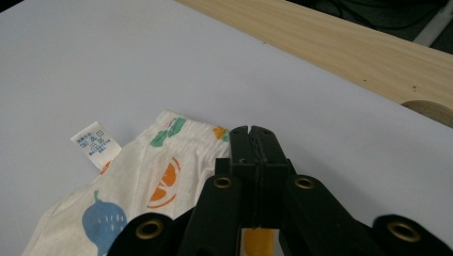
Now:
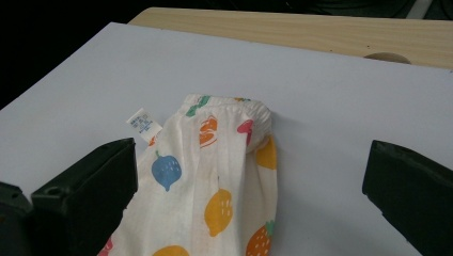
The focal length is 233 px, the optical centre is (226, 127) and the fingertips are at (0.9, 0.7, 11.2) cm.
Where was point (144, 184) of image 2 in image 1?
[68, 237]
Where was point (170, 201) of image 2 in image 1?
out of view
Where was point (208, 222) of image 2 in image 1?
out of view
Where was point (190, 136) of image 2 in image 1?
[150, 179]
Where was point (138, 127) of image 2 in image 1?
[88, 147]
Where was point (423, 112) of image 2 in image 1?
out of view
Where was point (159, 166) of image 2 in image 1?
[95, 216]
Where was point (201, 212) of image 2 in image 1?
out of view
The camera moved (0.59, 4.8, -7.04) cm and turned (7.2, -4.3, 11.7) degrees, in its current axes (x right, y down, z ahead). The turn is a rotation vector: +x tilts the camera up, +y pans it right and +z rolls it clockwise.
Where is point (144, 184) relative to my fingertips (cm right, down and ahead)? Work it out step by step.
Same point in image 1: (68, 237)
Lens distortion: small
Without the rotation = (68, 237) rotated by (-7.2, 4.3, -11.7) degrees = (110, 299)
Parallax in y = 299 - 184 = 115 px
Pixels from centre = 299 - 127 = 172 px
Depth = (focal length * move down - pixels from centre * move ahead) / parallax = (233 * 4.8 - 172 * (-7.04)) / 115 = (1118.4 - (-1210.88)) / 115 = 2329.28 / 115 = 20.3 cm
Right of the camera = (x - centre x) * depth / focal length = (144 - 226) * 20.3 / 233 = -7.1 cm
Down from the camera = (y - centre y) * depth / focal length = (184 - 127) * 20.3 / 233 = 5.0 cm
Offset = (right, down, depth) - fingertips = (-7.1, 5.0, 20.3) - (0.9, 0.7, 11.2) = (-8.0, 4.3, 9.1) cm
Between the fingers? no
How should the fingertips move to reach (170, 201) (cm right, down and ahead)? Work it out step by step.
Same point in image 1: out of view, so can't triangulate
Estimated depth ≈ 19.2 cm
Right of the camera = (x - centre x) * depth / focal length = (170 - 226) * 19.2 / 233 = -4.6 cm
Down from the camera = (y - centre y) * depth / focal length = (201 - 127) * 19.2 / 233 = 6.1 cm
Offset = (right, down, depth) - fingertips = (-4.6, 6.1, 19.2) - (0.9, 0.7, 11.2) = (-5.5, 5.4, 8.0) cm
Between the fingers? no
